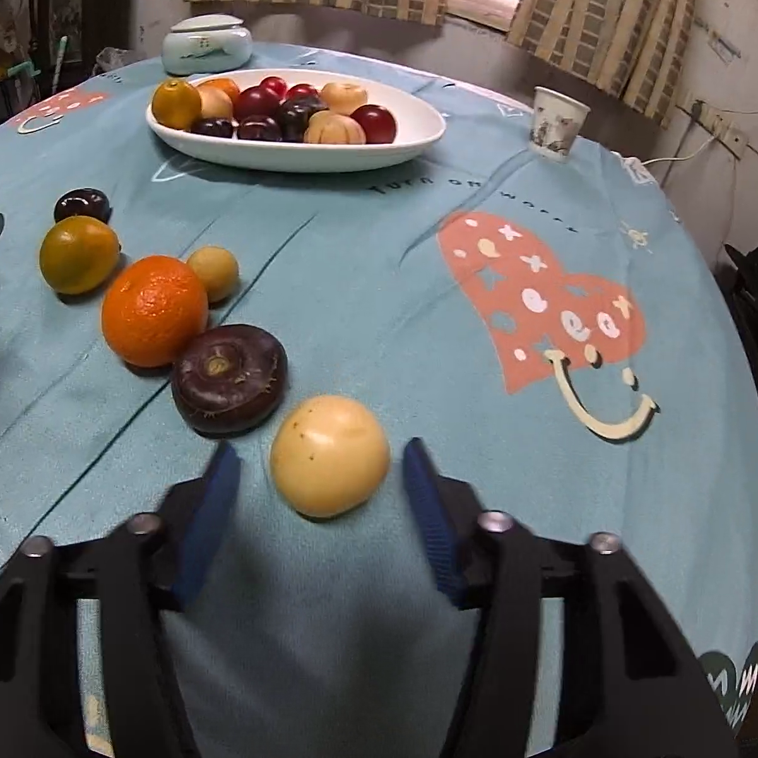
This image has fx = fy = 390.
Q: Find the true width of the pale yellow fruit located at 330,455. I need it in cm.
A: 3.7 centimetres
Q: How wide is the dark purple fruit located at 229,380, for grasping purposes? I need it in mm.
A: 41 millimetres
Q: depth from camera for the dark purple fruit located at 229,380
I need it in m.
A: 0.128 metres
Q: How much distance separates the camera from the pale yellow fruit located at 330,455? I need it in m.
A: 0.102 metres
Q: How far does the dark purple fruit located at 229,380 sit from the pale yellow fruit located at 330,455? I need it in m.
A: 0.046 metres
